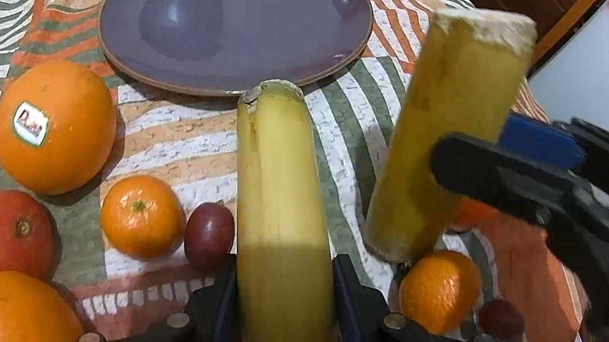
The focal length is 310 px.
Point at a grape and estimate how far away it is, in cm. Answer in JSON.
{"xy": [208, 234], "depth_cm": 11.2}
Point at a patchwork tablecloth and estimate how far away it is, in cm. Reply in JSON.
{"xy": [168, 144], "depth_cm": 14.0}
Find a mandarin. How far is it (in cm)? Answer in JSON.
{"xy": [142, 214], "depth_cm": 10.3}
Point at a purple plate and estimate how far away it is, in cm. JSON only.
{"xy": [233, 12], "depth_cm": 18.4}
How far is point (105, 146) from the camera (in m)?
0.122
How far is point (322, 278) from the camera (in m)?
0.099
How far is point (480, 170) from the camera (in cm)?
7.6
